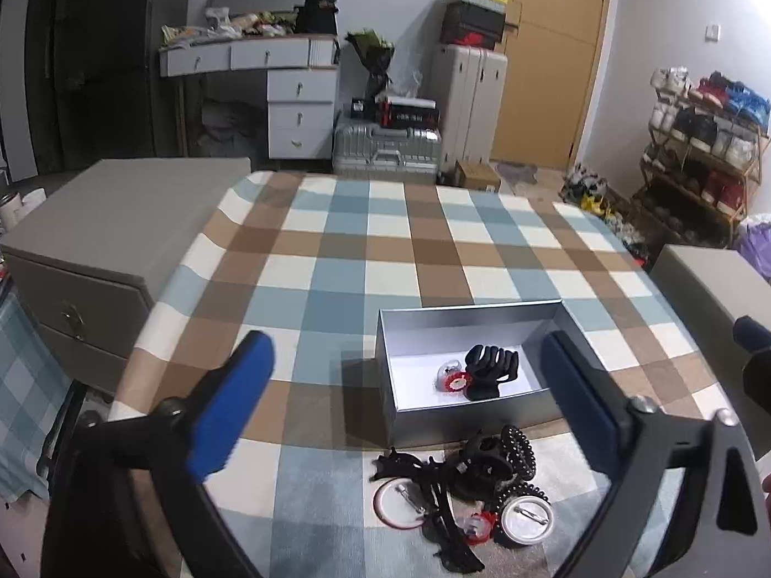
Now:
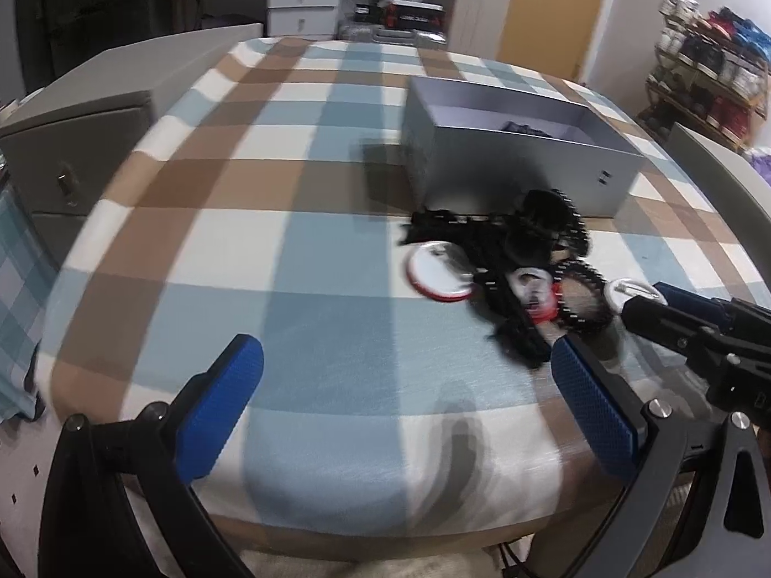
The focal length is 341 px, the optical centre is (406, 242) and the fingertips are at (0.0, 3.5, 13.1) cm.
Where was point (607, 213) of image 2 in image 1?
[561, 415]
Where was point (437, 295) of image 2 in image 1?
[398, 525]
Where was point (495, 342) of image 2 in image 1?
[441, 559]
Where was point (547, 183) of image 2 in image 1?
[502, 419]
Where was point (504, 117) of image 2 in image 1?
[473, 338]
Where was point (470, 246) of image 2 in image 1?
[426, 486]
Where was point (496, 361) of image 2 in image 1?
[439, 572]
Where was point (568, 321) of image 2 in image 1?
[504, 540]
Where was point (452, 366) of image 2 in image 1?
[406, 576]
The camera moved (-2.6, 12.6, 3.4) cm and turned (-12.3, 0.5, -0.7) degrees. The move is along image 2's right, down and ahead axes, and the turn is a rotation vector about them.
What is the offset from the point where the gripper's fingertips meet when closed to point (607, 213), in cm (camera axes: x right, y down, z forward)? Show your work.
Same point in image 1: (561, 415)
Lens distortion: too large to triangulate
Depth by eye ≈ 25.1 cm
Right of the camera ≈ 16.9 cm
Down from the camera ≈ -2.5 cm
From the fingertips = (right, down, depth) - fingertips = (16.9, -2.5, 25.1) - (0.0, 3.5, 13.1) = (16.9, -6.0, 12.0) cm
Between the fingers? no
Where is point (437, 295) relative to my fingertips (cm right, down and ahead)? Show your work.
Same point in image 1: (398, 525)
Lens distortion: too large to triangulate
Depth by eye ≈ 17.5 cm
Right of the camera = (x - centre x) * depth / focal length = (437 - 406) * 17.5 / 341 = 1.6 cm
Down from the camera = (y - centre y) * depth / focal length = (295 - 242) * 17.5 / 341 = 2.7 cm
From the fingertips = (right, down, depth) - fingertips = (1.6, 2.7, 17.5) - (0.0, 3.5, 13.1) = (1.6, -0.8, 4.4) cm
Between the fingers? no
